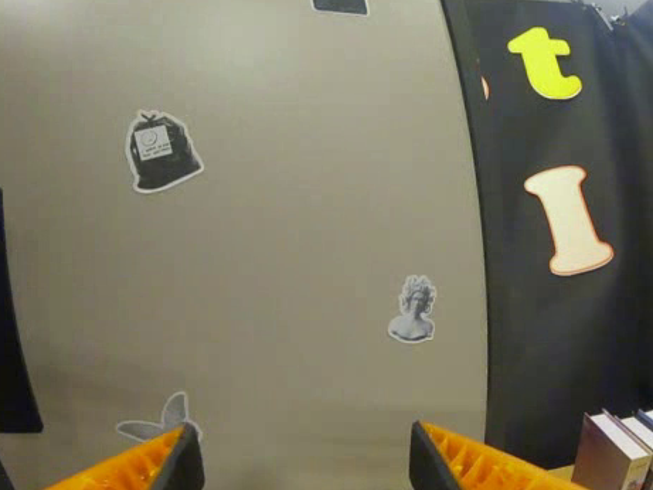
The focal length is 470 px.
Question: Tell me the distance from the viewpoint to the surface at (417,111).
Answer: Roughly 302mm

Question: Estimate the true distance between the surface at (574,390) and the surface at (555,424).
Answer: Roughly 96mm

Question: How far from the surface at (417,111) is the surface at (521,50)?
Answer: Roughly 1133mm

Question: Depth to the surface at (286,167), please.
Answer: Roughly 259mm

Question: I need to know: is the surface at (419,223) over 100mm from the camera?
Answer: Yes

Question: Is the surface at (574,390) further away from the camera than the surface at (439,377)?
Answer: Yes

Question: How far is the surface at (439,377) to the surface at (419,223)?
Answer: Roughly 127mm

